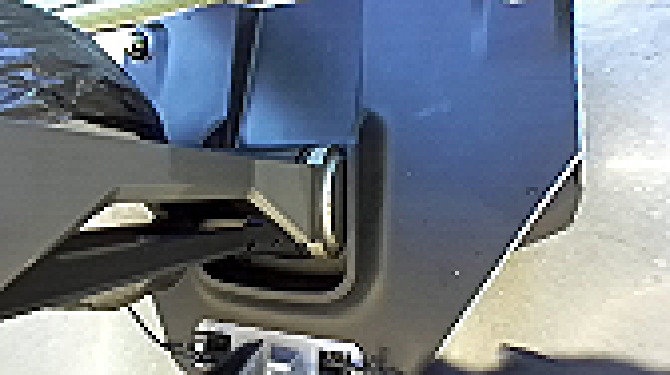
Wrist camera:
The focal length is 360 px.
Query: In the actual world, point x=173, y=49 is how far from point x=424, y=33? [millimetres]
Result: 378
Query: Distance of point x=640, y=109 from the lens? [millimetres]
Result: 553
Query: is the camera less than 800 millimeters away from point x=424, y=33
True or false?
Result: True.
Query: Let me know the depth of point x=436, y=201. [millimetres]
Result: 383
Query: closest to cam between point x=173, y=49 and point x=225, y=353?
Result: point x=225, y=353
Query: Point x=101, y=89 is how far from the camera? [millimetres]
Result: 277
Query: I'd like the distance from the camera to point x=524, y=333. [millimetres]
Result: 590
